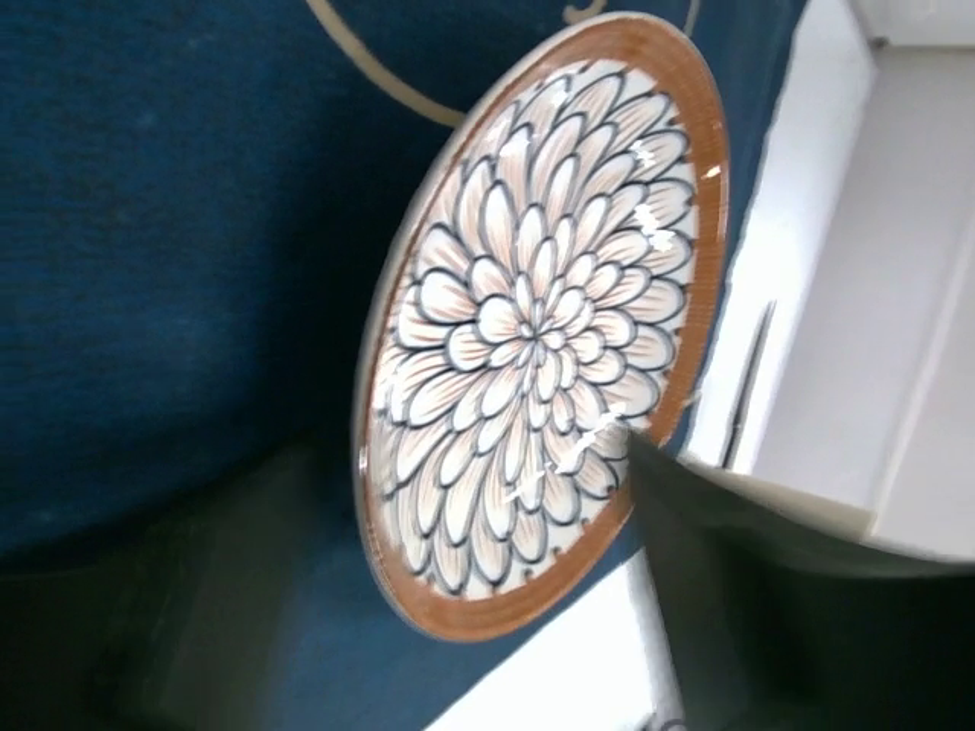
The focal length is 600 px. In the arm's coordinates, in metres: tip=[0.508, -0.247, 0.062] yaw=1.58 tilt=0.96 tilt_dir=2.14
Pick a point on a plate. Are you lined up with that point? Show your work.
Plate: pixel (540, 320)
Spot straight below the gripper: (392, 405)
Gap right in the picture ≈ 0.075 m
Gap up in the picture ≈ 0.003 m
Picture right, in the arm's axes = (cos(yaw), sin(yaw)) = (cos(1.58), sin(1.58)) = (-0.009, 1.000)
Picture up, in the arm's axes = (-sin(yaw), cos(yaw)) = (-1.000, -0.009)
Move = gap right · picture right + gap up · picture up = 0.075 · (-0.009, 1.000) + 0.003 · (-1.000, -0.009) = (-0.004, 0.075) m
Target = tip + move = (0.508, -0.247) + (-0.004, 0.075) = (0.504, -0.172) m
Distance to move = √((-0.004)² + 0.075²) = 0.075 m
Lined up (within 0.02 m)? 0.075 ≥ 0.02, so no
